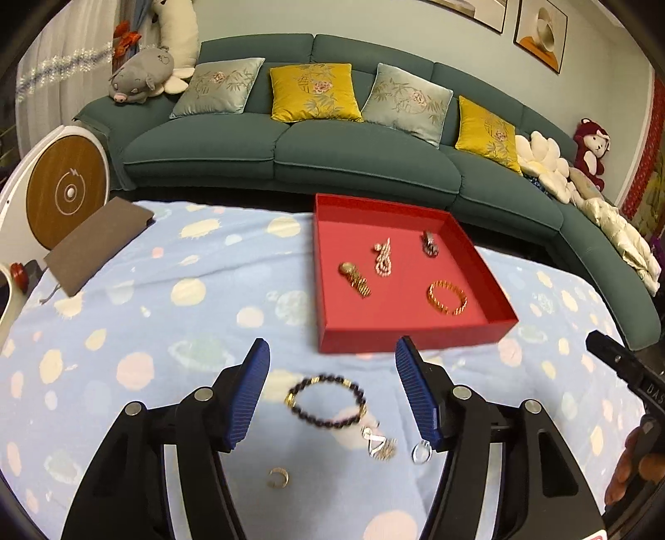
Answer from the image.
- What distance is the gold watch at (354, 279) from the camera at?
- It's roughly 32.0 cm from the lens.
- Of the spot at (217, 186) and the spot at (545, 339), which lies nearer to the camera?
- The spot at (545, 339), it seems.
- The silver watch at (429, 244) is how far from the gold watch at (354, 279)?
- Roughly 16.5 cm.
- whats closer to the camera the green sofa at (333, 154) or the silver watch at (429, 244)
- That would be the silver watch.
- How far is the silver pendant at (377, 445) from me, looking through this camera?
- Around 19.2 cm.
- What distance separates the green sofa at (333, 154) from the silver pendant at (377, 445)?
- 84.7 cm or so.
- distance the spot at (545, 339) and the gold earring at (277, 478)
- Roughly 41.6 cm.
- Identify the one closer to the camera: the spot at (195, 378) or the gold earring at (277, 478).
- That's the gold earring at (277, 478).
